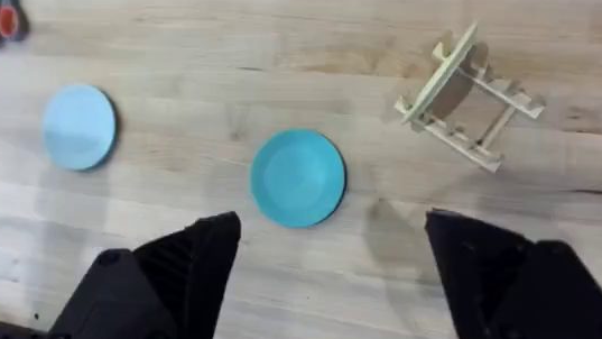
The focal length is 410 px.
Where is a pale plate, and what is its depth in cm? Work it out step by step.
Position in the image: (80, 128)
Edge pixels: (80, 85), (80, 171)
Size in the image = 171 − 85 = 86 px
Real size ≈ 11.5 cm
Depth = focal length × real size / size in the image = 410 × 11.5 / 86 = 54.8 cm
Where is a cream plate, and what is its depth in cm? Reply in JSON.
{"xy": [442, 78], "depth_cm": 34.7}
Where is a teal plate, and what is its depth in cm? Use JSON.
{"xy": [297, 179], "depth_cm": 48.0}
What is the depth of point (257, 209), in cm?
49.6
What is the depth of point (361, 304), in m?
0.465
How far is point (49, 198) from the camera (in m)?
0.567
